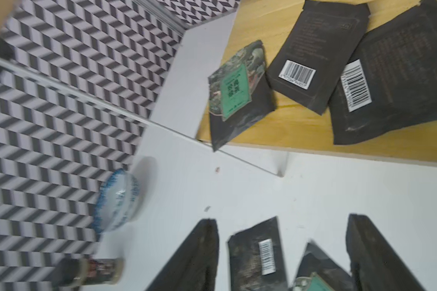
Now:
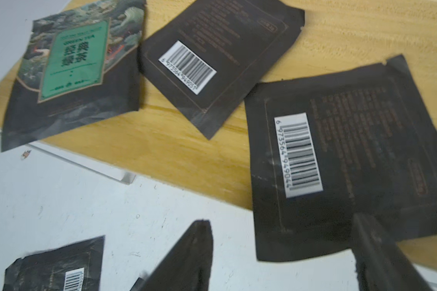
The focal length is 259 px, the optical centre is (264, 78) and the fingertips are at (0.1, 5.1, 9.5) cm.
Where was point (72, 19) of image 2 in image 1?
[226, 69]
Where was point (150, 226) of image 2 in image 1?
[305, 206]
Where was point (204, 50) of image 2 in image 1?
[305, 59]
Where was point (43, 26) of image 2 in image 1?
[213, 78]
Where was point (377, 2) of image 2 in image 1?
out of view
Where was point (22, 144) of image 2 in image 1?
[223, 144]
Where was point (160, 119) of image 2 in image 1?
[288, 113]
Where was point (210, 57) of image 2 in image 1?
[309, 62]
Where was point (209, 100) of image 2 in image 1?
[315, 90]
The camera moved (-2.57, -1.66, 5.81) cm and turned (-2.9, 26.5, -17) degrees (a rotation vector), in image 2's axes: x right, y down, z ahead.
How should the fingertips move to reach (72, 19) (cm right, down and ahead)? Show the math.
Match in image 1: (226, 69)
Lens distortion: small, but non-square pixels can throw off triangulation
Depth by eye ≈ 17.6 cm
Right of the camera ≈ -13.3 cm
Down from the camera ≈ -3.8 cm
Offset = (right, down, depth) − fingertips = (-13.3, -3.8, 17.6) − (0.1, 5.1, 9.5) = (-13.4, -8.9, 8.1) cm
Between the fingers? no
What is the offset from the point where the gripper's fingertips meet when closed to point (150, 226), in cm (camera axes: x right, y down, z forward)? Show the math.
Match in image 1: (305, 206)
Lens distortion: small
Without the rotation = (305, 206) rotated by (2.9, -26.5, 17) degrees = (144, 186)
Parallax in y = 186 − 226 = -40 px
Pixels from centre = 186 − 78 = 108 px
Depth = (focal length × move down − pixels from centre × move ahead) / parallax = (259 × (-1.66) − 108 × 5.81) / (-40) = (-429.94 − 627.48) / (-40) = -1057.42 / (-40) = 26.4 cm
Right of the camera ≈ -11.9 cm
Down from the camera ≈ 14.1 cm
Offset = (right, down, depth) − fingertips = (-11.9, 14.1, 26.4) − (0.1, 5.1, 9.5) = (-12.0, 9.0, 16.9) cm
Between the fingers? no
